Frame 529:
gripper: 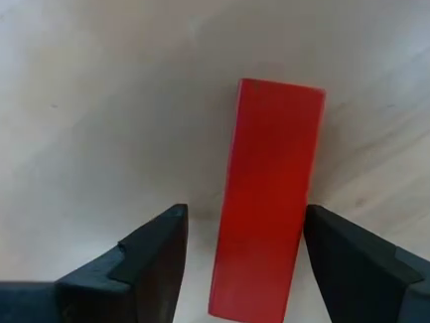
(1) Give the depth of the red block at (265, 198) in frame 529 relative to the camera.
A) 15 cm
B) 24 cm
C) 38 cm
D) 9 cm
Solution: D
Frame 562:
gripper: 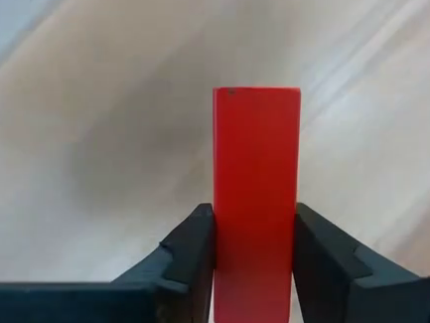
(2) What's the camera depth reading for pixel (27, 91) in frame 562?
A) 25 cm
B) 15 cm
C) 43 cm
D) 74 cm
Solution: B
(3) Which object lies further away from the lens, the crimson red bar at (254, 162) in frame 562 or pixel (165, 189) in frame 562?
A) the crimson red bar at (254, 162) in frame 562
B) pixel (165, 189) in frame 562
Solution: B
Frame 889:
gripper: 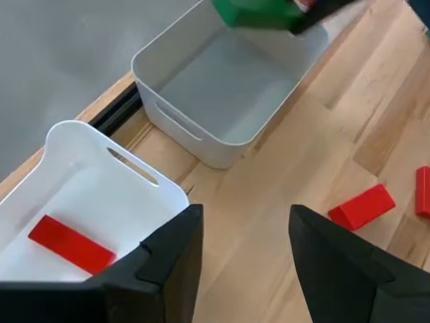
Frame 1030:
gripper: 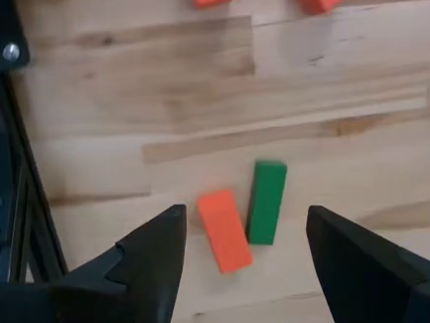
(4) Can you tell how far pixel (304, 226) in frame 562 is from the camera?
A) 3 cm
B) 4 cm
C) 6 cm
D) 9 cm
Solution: D
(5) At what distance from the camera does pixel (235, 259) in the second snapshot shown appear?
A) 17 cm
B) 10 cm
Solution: B
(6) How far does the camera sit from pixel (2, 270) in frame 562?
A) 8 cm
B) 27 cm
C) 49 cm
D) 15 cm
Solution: D
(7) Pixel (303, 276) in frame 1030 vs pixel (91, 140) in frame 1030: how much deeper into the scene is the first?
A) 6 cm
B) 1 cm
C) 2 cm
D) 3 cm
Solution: A
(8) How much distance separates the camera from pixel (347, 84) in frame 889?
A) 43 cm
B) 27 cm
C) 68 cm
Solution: A
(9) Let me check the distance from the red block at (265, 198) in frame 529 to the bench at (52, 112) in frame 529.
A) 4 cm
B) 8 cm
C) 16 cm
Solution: B
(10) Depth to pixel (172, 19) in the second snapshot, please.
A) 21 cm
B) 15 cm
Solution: B
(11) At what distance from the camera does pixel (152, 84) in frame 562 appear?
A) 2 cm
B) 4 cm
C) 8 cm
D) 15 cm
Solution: D
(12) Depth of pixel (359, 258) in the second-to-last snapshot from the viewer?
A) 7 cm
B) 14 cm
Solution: A
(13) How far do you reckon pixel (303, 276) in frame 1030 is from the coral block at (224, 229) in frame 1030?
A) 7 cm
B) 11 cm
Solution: B
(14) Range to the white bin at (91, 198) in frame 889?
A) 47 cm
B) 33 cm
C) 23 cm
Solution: B
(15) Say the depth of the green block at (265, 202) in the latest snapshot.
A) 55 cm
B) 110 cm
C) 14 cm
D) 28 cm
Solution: D
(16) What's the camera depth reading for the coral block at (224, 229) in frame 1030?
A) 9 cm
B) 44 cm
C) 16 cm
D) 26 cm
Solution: D
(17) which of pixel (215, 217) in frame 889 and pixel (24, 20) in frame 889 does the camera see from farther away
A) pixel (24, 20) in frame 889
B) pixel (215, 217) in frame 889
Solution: A
